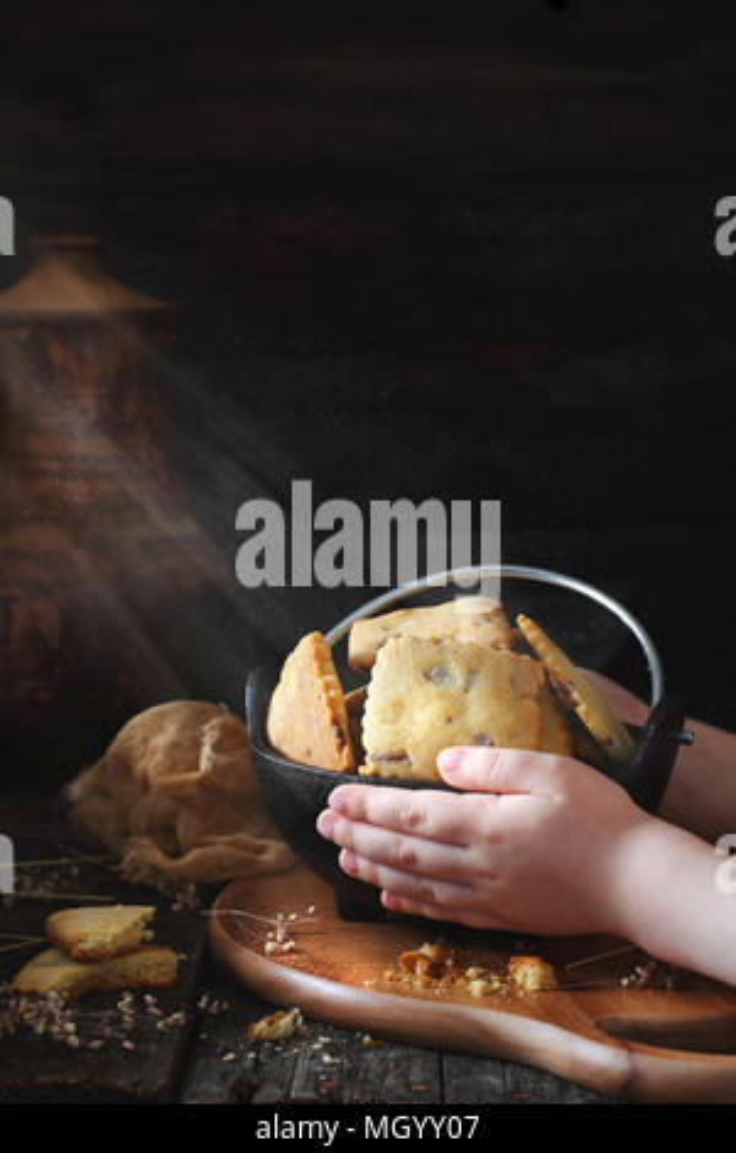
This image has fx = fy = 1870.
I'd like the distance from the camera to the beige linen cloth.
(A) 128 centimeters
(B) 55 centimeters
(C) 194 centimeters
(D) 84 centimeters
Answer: D
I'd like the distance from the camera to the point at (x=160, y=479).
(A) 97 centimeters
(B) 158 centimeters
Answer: A
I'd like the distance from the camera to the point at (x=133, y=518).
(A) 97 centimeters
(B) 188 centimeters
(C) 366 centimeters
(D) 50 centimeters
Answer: A
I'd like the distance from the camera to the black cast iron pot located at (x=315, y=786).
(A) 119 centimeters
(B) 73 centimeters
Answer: B
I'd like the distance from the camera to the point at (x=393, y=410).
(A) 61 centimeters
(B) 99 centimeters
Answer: B
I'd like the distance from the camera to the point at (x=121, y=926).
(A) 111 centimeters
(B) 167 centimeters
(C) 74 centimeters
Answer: C
